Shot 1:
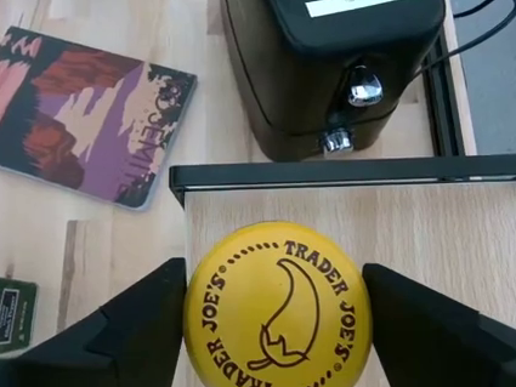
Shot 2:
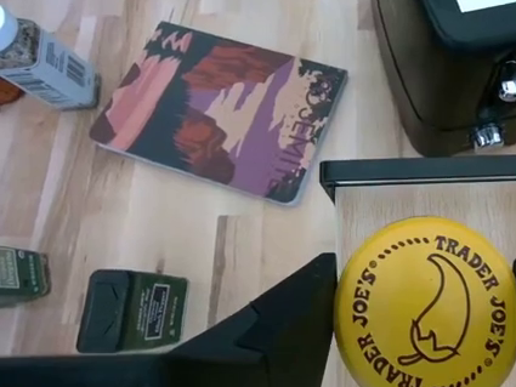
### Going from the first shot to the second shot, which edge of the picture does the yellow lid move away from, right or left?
Left

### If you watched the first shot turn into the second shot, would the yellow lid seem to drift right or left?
Right

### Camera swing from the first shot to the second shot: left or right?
Left

